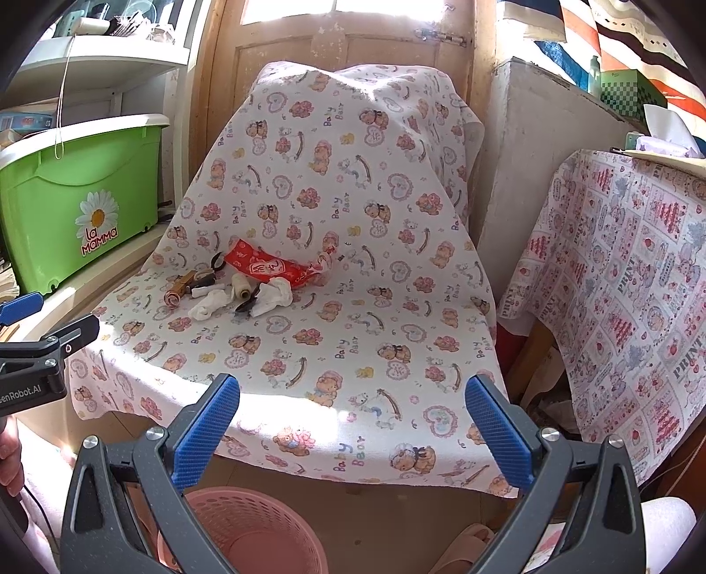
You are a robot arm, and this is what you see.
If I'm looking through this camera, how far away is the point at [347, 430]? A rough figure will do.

0.21 m

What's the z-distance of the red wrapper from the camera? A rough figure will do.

0.39 m

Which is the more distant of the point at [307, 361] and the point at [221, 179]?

the point at [221, 179]

